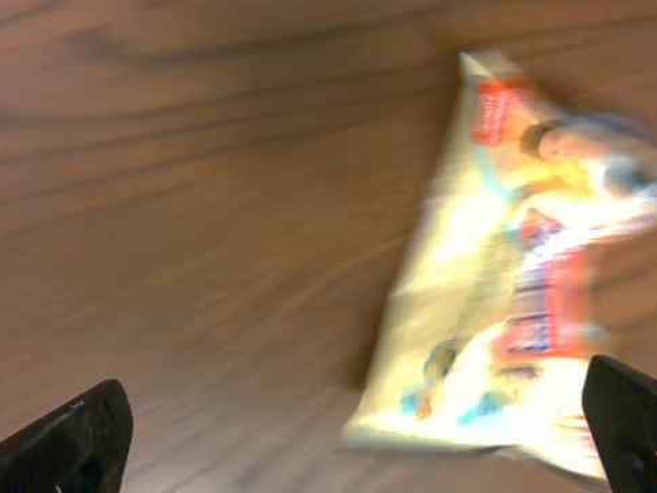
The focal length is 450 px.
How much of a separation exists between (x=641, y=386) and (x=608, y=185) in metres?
0.214

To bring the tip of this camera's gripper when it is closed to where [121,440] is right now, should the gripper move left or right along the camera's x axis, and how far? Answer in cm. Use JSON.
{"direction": "left", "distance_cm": 4.6}

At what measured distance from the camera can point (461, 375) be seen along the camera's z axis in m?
0.224

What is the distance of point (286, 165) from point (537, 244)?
149mm

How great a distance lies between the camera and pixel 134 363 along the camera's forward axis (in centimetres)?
22.9

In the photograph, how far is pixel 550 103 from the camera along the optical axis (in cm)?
27.0

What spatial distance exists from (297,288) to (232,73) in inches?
4.84

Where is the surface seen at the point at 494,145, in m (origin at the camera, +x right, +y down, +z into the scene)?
(0.099, -0.060, 0.259)

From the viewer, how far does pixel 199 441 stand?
0.758 feet

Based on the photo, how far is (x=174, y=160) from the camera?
0.237m

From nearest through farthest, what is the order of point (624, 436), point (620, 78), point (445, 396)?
point (624, 436) < point (445, 396) < point (620, 78)

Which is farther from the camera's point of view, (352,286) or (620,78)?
(620,78)

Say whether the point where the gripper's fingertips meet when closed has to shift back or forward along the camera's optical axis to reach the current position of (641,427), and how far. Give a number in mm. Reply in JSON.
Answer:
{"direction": "back", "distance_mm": 20}

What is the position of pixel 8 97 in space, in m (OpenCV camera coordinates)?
(-0.161, -0.075, 0.228)

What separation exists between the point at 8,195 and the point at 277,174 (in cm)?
13.4

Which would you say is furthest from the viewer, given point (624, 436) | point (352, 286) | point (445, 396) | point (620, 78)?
point (620, 78)

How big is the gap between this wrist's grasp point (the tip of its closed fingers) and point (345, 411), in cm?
15.8

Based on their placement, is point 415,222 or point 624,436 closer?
point 624,436

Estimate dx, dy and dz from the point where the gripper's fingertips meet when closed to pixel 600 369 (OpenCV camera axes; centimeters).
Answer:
(5.2, -1.0, -0.8)

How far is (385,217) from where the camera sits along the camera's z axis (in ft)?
0.826

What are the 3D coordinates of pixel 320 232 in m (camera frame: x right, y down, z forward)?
(-0.004, -0.008, 0.246)

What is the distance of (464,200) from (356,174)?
0.065 metres

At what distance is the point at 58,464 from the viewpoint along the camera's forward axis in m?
0.074

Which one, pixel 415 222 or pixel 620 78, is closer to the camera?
pixel 415 222

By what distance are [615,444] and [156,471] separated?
0.710 feet

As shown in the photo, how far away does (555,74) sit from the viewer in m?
0.272

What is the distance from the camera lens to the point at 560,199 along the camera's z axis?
0.254 meters
